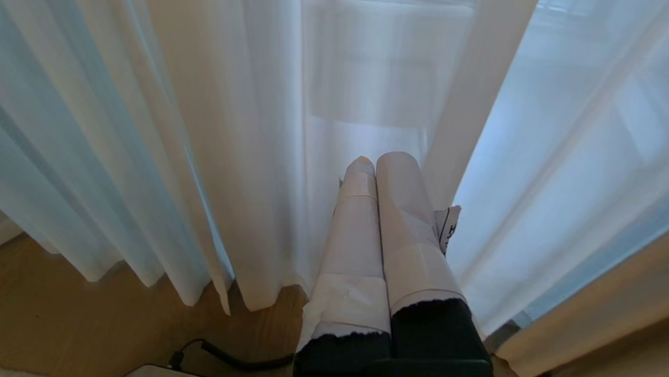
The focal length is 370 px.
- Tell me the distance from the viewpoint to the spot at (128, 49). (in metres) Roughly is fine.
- Close to 0.51 metres.
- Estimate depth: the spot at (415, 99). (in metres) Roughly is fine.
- I'd say 0.57 metres.
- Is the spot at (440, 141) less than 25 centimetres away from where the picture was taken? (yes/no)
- No.
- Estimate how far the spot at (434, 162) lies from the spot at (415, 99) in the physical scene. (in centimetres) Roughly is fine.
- Roughly 13 centimetres.
